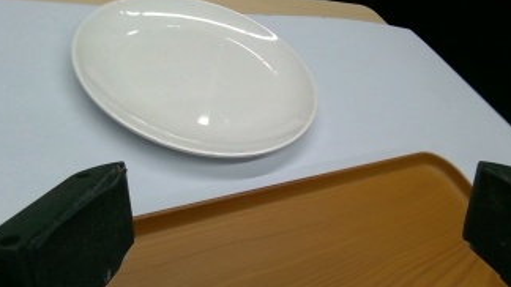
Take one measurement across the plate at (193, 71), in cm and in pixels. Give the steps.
Real span ≈ 19.4 cm
Edge pixels: (73, 40), (314, 112)
Span in the image = √((314 − 73)² + (112 − 40)²) = 252 px
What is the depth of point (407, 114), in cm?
38.0
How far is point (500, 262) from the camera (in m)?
0.08
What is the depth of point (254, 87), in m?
0.31
